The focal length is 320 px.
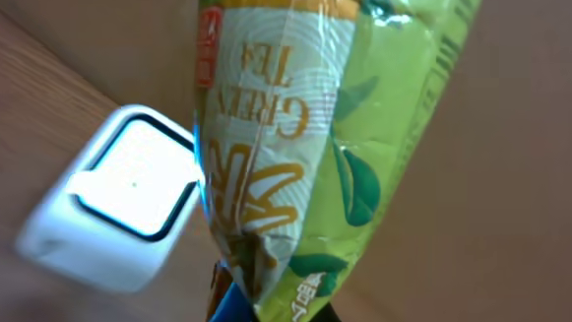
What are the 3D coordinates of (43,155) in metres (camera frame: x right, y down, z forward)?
(-0.210, -0.005, 0.267)

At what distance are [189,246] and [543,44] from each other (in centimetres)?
32.7

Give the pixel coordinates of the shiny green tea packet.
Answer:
(358,152)

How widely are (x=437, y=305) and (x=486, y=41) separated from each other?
13.77 inches

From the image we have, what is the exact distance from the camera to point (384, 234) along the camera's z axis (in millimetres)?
369

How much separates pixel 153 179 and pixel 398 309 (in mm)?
394

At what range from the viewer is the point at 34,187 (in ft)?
0.827

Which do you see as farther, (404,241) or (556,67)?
(404,241)

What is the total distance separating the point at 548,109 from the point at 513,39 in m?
0.064

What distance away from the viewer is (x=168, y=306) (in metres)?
0.275

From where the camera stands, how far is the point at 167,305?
0.905 ft

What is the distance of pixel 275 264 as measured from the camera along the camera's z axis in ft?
0.206

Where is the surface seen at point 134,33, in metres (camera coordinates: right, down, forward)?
(-0.140, -0.117, 0.288)

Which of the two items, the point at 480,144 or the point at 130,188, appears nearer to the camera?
the point at 130,188

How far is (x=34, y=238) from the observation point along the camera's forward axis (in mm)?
212

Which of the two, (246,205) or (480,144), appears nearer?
(246,205)

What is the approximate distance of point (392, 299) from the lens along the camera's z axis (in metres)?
0.447

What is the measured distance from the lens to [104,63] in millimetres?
318
